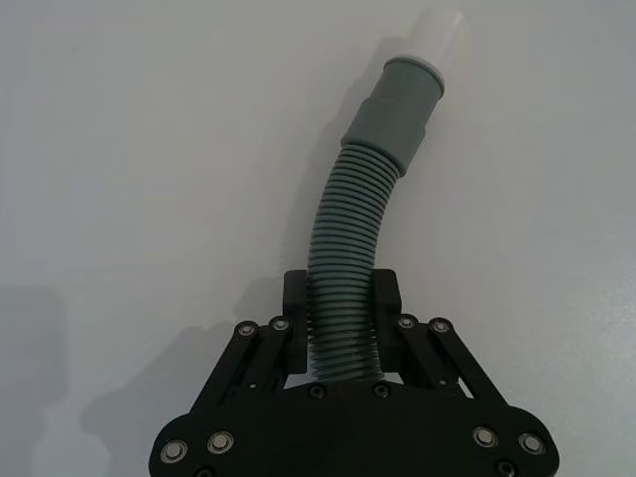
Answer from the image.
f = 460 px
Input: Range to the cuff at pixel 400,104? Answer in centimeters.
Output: 16.2 cm
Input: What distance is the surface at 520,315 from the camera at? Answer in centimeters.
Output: 15.7 cm
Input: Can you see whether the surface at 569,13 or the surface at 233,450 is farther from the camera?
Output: the surface at 569,13
